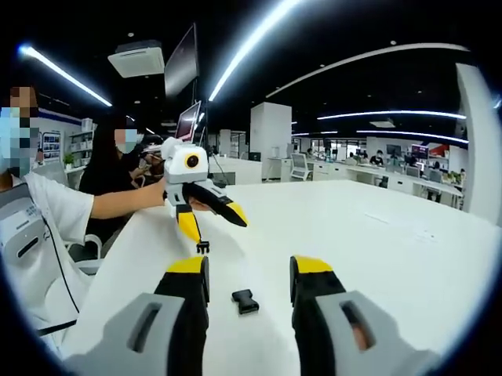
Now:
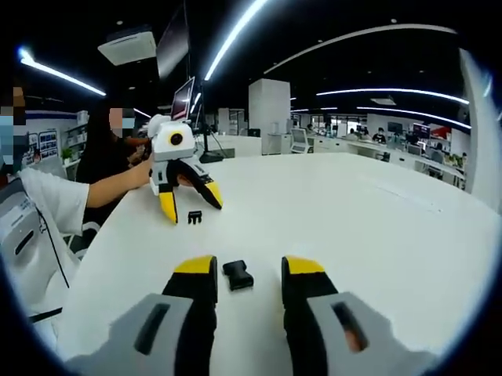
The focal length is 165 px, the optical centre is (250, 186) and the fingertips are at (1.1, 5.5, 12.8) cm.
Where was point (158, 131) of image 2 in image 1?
[173, 153]
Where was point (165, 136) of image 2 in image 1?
[182, 158]
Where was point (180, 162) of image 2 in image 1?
[194, 185]
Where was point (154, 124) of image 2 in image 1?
[169, 146]
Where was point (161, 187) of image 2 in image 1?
[178, 208]
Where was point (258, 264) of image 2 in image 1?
[264, 292]
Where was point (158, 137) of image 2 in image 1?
[173, 159]
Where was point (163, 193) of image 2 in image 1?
[183, 214]
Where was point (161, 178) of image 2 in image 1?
[177, 199]
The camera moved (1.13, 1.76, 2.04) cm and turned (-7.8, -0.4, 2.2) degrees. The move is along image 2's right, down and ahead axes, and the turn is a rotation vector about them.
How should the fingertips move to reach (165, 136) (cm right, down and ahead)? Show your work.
In image 1: (182, 158)
Lens distortion: too large to triangulate
Estimated depth ≈ 23.5 cm
Right of the camera ≈ -13.7 cm
Down from the camera ≈ -8.1 cm
Offset = (right, down, depth) − fingertips = (-13.7, -8.1, 23.5) − (1.1, 5.5, 12.8) = (-14.8, -13.6, 10.7) cm
Between the fingers? no
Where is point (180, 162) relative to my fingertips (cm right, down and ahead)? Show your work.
In image 1: (194, 185)
Lens distortion: too large to triangulate
Estimated depth ≈ 27.6 cm
Right of the camera ≈ -12.6 cm
Down from the camera ≈ -4.3 cm
Offset = (right, down, depth) − fingertips = (-12.6, -4.3, 27.6) − (1.1, 5.5, 12.8) = (-13.7, -9.8, 14.8) cm
Between the fingers? no
